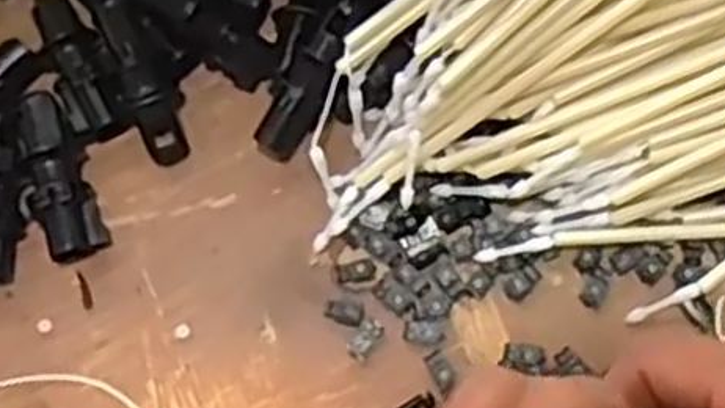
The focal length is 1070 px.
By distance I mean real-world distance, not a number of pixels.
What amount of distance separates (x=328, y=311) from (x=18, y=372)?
119mm

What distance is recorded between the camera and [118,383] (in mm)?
426

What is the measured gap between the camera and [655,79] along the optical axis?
16.19 inches

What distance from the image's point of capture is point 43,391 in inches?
16.89

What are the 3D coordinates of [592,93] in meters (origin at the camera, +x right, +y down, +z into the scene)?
(0.090, -0.043, 0.412)

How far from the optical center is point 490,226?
0.423m

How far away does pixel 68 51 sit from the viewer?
0.449m

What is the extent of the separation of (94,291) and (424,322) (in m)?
0.129

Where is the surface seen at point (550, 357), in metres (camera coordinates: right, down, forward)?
(0.072, 0.058, 0.411)

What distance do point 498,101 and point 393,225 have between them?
0.064m

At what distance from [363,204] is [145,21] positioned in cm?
11.7

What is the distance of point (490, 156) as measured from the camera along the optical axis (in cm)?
41.7

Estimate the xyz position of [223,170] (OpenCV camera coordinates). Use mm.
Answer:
(-56, -14, 447)

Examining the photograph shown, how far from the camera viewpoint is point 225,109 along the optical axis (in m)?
0.455

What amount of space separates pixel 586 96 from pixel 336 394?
14.9 centimetres

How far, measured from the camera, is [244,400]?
0.421 meters

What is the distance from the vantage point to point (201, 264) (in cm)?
43.6

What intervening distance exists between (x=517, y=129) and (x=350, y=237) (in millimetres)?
79
